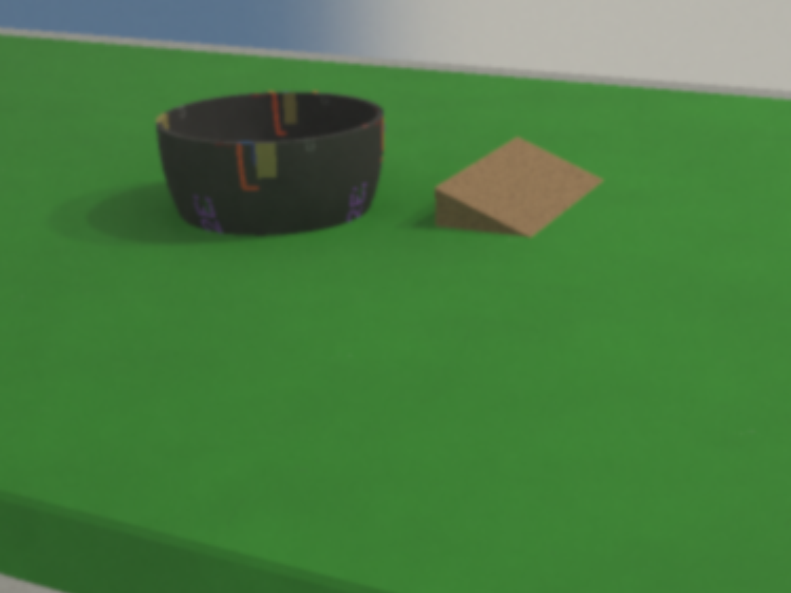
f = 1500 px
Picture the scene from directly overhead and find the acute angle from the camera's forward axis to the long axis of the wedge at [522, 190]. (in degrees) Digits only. 27
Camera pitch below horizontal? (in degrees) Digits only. 20
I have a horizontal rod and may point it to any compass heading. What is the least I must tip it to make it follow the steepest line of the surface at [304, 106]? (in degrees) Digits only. 88
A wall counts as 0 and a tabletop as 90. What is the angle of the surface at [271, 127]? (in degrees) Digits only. 6
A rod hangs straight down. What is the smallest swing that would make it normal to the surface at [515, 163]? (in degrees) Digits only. 21
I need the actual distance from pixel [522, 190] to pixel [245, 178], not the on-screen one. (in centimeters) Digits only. 13
